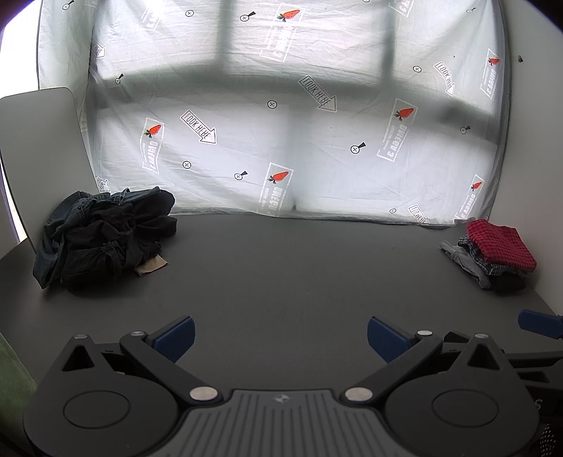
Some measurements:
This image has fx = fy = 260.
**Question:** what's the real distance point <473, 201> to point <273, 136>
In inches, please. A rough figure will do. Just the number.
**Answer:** 37

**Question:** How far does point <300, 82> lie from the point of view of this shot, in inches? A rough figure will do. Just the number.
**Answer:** 28

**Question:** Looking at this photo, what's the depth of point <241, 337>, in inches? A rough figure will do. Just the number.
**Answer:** 19

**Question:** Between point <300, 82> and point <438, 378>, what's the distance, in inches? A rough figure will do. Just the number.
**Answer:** 35

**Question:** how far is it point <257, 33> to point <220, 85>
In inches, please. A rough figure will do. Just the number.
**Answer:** 9

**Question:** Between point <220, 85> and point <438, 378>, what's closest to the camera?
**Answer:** point <438, 378>

